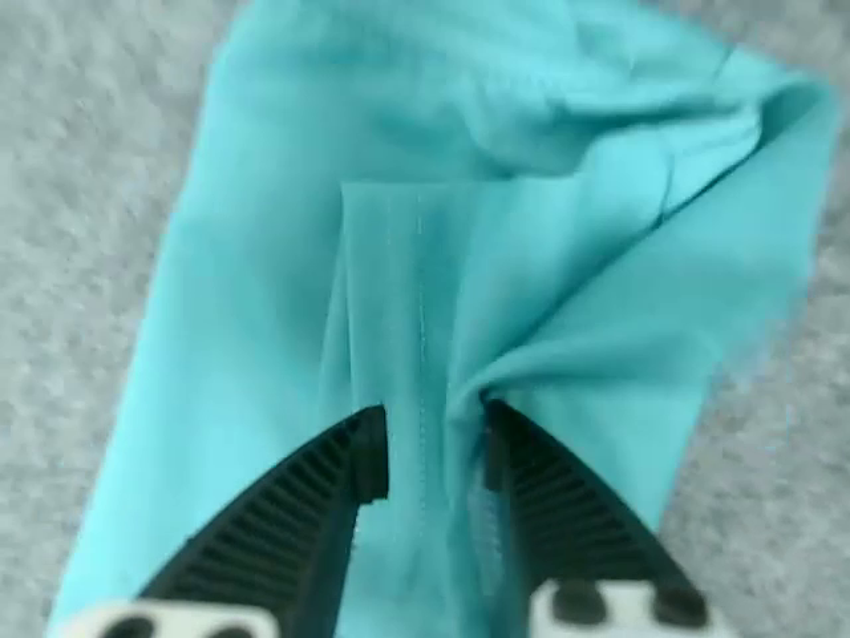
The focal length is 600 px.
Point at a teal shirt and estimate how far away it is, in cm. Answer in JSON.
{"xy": [585, 346], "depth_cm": 12.8}
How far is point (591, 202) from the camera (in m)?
0.127
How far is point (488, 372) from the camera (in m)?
0.132
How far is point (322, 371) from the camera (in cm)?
14.4
